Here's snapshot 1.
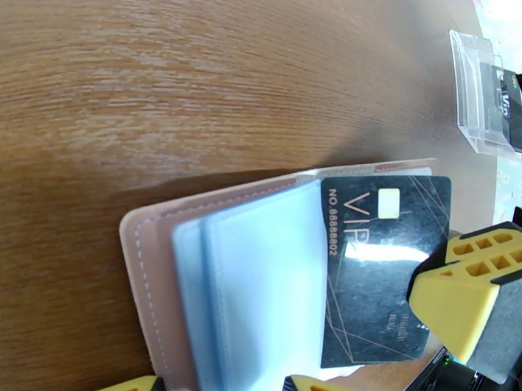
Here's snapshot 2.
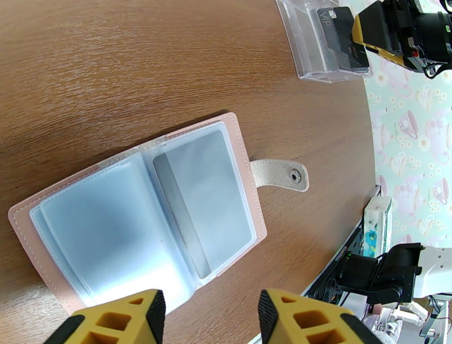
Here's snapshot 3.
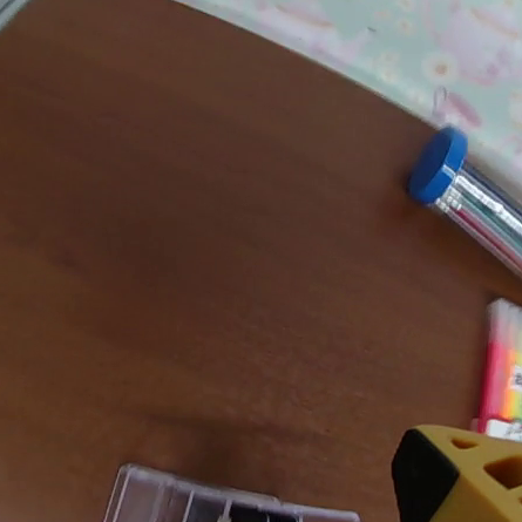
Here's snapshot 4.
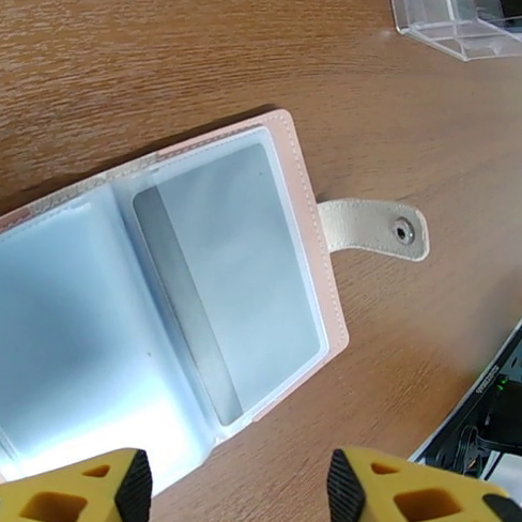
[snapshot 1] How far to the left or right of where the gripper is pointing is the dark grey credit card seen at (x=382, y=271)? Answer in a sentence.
Seen from the wrist camera, the dark grey credit card seen at (x=382, y=271) is offset from the fingertips by 5.6 cm to the right.
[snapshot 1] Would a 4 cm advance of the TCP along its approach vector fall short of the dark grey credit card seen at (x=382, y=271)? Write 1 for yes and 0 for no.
0
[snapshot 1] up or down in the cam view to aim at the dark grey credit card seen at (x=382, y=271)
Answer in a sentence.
In the wrist camera image, pointing straight at the dark grey credit card seen at (x=382, y=271) requires the gripper to move up.
